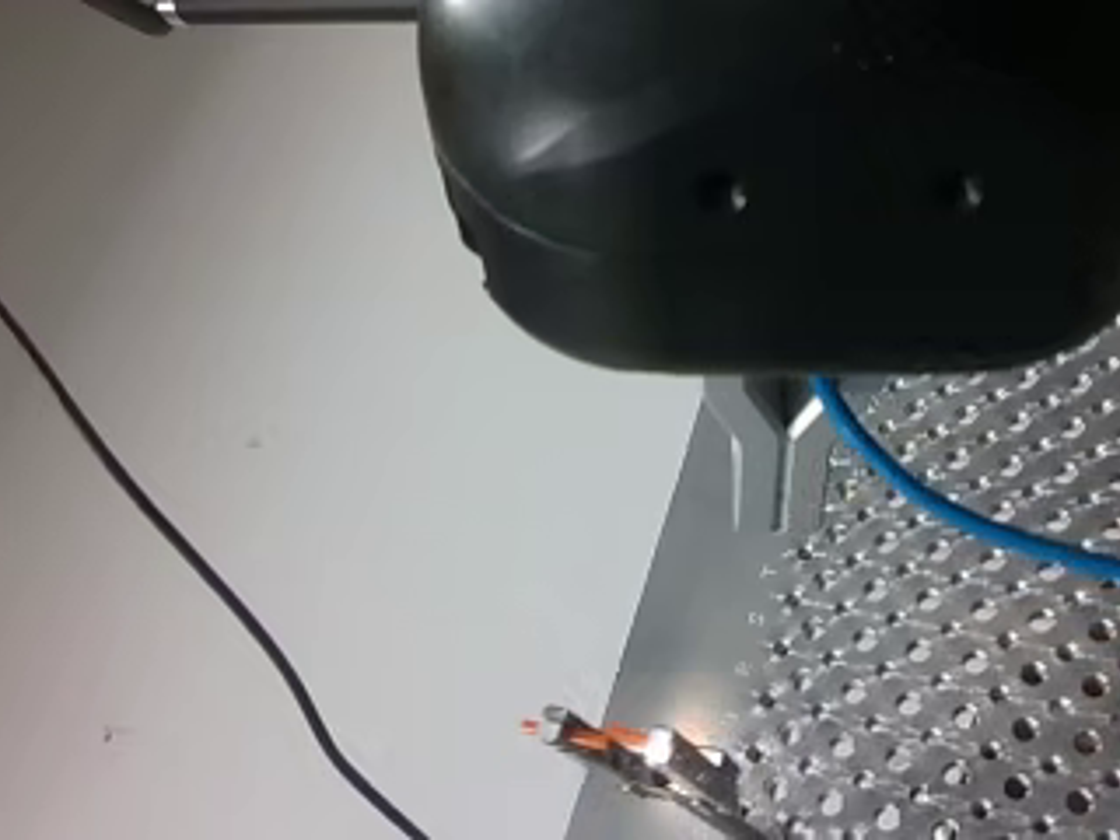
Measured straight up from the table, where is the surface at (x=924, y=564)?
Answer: Its height is 0.000 m.
